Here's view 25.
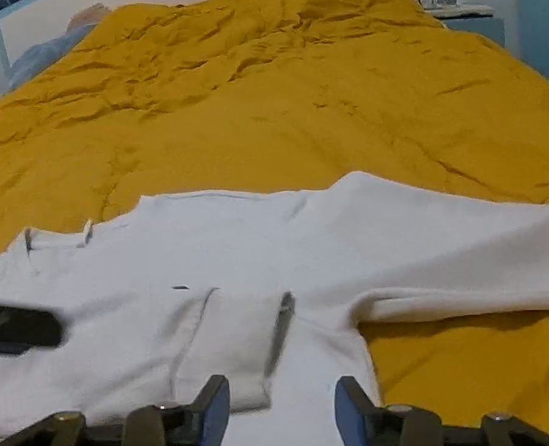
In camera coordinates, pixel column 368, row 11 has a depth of 1282 mm.
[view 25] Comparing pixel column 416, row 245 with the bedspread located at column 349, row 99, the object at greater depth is the bedspread located at column 349, row 99.
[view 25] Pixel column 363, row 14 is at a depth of 1274 mm.
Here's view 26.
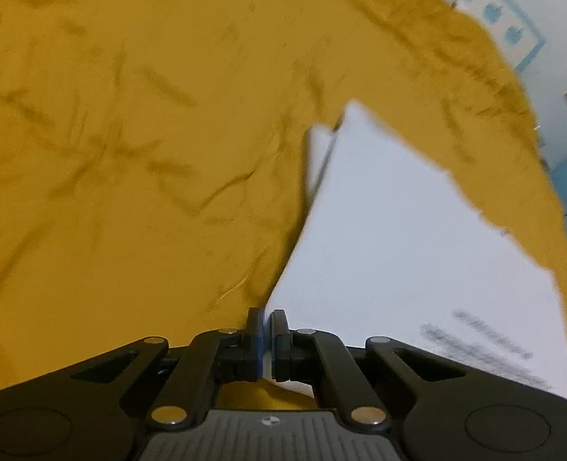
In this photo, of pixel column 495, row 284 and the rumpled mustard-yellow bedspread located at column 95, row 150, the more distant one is pixel column 495, row 284.
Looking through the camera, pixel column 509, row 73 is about 1115 mm away.
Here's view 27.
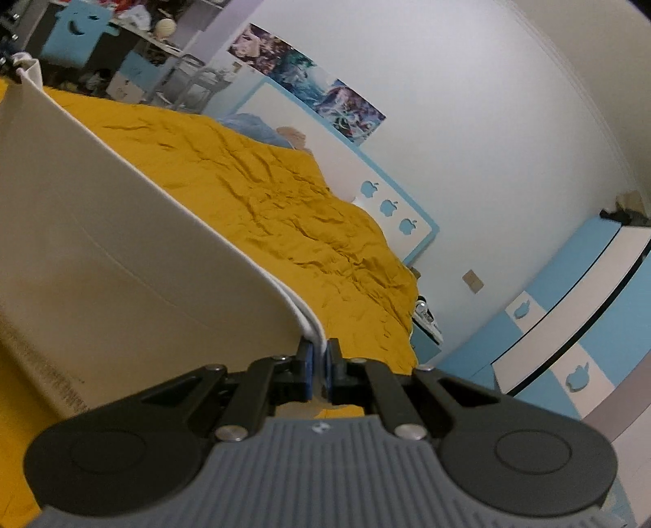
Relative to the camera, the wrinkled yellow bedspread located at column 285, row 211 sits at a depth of 1337 mm.
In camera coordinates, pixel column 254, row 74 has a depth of 1821 mm.
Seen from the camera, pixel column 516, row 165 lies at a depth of 1643 mm.
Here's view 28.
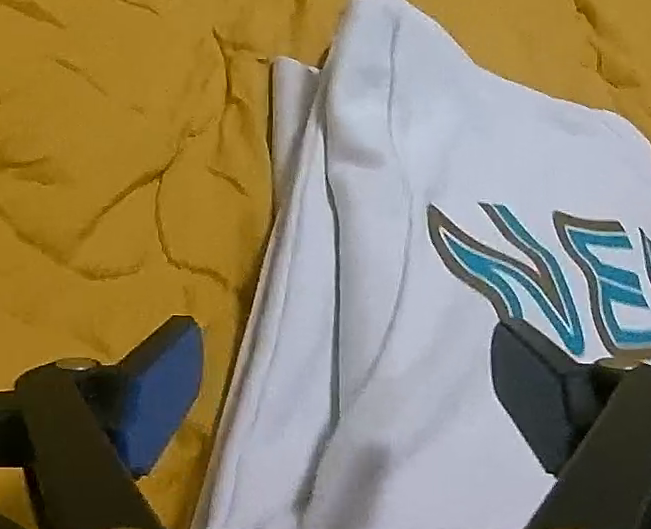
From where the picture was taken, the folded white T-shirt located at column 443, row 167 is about 300 mm away.
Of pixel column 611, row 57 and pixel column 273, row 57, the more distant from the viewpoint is pixel column 611, row 57.
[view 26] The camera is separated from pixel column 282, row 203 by 240 mm.
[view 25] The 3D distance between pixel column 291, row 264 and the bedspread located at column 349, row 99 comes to 405 mm.
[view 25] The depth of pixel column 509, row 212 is 312 mm.
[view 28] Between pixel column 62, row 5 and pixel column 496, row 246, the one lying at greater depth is pixel column 496, row 246.
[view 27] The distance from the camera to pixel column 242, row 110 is 1879 mm.
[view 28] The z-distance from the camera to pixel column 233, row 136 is 274 mm.
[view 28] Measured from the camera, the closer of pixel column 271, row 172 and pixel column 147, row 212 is pixel column 147, row 212.
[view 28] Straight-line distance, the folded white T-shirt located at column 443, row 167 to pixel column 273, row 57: 87 mm.
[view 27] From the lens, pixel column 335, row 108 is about 1817 mm away.
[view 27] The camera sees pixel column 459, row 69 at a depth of 1549 mm.
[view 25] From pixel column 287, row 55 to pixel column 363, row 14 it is 440 mm.
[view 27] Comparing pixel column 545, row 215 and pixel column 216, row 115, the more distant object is pixel column 216, row 115.
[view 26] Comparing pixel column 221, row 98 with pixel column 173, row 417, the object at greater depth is pixel column 221, row 98.
